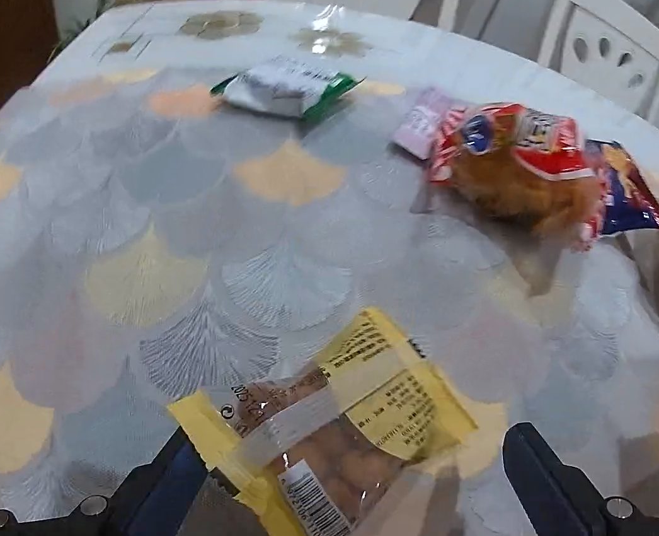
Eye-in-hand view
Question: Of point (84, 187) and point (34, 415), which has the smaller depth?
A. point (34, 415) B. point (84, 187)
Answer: A. point (34, 415)

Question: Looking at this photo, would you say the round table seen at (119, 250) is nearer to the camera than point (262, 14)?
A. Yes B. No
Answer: A. Yes

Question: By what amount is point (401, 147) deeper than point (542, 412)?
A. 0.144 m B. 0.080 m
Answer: B. 0.080 m

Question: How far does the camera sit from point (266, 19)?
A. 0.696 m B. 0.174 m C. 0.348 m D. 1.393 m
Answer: C. 0.348 m

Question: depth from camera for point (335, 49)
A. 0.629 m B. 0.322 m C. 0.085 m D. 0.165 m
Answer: B. 0.322 m

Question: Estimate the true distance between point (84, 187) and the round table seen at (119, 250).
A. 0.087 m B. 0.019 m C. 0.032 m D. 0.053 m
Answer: D. 0.053 m

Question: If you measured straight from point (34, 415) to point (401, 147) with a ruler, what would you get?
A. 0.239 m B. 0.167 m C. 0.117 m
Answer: A. 0.239 m

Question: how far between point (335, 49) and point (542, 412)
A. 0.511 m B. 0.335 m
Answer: B. 0.335 m

